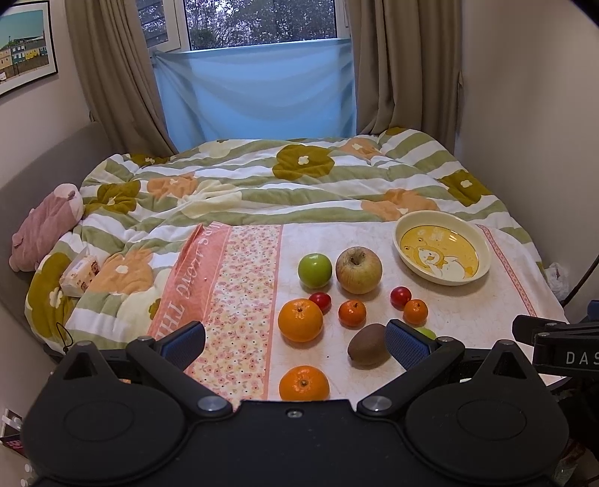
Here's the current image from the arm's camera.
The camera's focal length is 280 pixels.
How wide should I open the fingers to get around the large orange near (300, 317) in millimeters?
61 millimetres
Wider than 130 millimetres? I mean the green apple near (315, 269). Write 1 for yes and 0 for no.
0
depth from camera for the pink plush near (59, 212)
Measure in millimeters.
760 millimetres
